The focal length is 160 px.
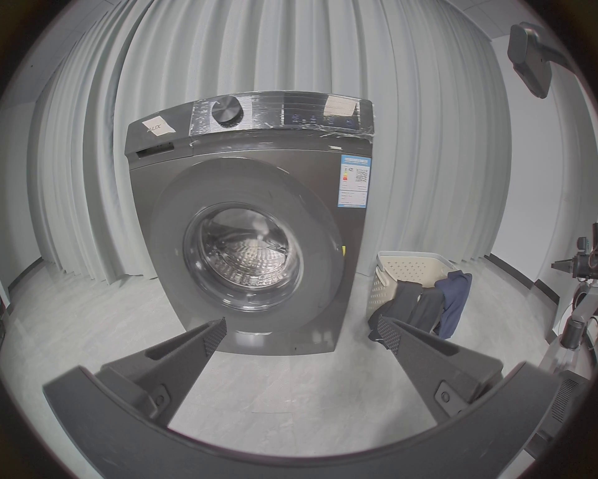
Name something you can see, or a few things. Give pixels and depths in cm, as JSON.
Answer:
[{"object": "machine", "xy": [248, 218], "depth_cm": 36.2}]

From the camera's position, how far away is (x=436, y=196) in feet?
3.074

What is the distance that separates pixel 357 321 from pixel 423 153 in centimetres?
110.2

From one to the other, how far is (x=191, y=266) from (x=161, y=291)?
0.824 m

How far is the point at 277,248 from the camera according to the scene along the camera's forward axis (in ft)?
1.334

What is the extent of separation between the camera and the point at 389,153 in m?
0.761

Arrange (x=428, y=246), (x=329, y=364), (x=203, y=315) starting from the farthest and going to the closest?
(x=428, y=246)
(x=329, y=364)
(x=203, y=315)

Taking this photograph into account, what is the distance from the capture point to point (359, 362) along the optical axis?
535 mm

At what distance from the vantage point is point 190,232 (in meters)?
0.342

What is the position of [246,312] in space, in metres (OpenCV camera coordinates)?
(-0.145, 0.206, 0.426)

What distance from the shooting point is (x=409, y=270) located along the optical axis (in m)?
0.708

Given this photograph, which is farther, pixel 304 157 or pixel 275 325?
pixel 275 325

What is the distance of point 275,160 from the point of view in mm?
293

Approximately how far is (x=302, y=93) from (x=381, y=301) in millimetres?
714

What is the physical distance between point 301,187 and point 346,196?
4.30 inches

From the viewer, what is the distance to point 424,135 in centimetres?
76.7

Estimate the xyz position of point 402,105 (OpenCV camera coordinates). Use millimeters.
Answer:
(625, -797, 685)
